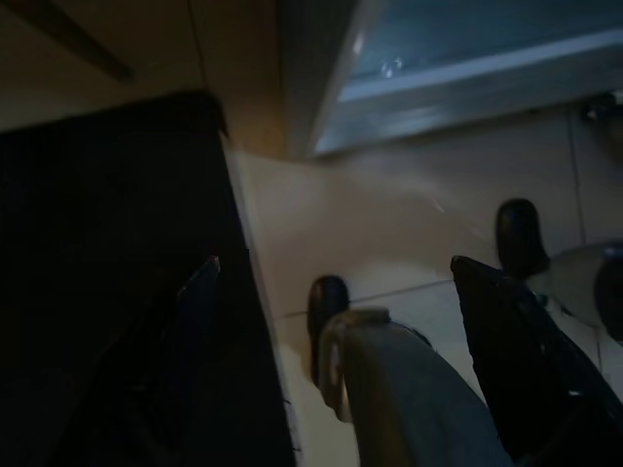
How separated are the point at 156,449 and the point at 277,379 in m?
0.61

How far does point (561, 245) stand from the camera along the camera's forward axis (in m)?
0.65

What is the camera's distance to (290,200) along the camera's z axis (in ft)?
2.04

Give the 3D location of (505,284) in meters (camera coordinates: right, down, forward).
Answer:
(0.042, 0.011, 0.085)

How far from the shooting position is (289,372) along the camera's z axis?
2.124ft

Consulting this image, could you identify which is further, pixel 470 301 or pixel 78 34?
pixel 78 34

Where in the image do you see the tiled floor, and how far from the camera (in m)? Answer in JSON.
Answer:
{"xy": [390, 224], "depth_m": 0.637}

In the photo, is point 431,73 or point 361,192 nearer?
point 431,73

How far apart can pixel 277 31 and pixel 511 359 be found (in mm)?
605

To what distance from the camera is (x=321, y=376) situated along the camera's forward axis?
41.3 cm

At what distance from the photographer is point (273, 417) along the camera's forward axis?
25.36 inches

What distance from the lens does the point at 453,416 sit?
19.4cm

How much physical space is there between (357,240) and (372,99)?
324 millimetres

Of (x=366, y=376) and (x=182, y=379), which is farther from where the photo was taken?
(x=366, y=376)

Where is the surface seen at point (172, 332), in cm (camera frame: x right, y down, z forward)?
(-2.8, 2.0, 7.6)

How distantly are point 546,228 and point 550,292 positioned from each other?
0.580 ft

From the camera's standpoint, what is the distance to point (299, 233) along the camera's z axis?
629mm

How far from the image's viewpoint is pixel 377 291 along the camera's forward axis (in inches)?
25.42
